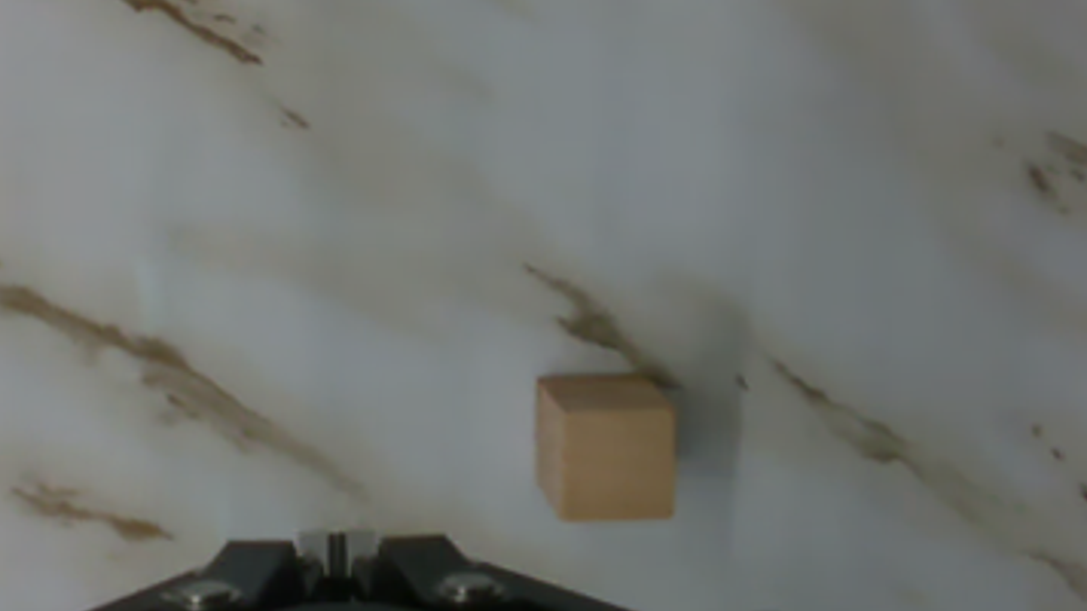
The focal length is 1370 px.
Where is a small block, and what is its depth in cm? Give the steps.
Location: (609, 475)
Endpoints: (607, 377), (607, 517)
Size in pixels = 517 − 377 = 140 px
Real size ≈ 3.8 cm
Distance from the camera = focal length × real size ÷ size in pixels = 1370 × 3.8 ÷ 140 = 37.2 cm
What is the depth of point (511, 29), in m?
0.37
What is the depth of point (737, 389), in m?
0.39
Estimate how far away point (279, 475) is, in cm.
38.6
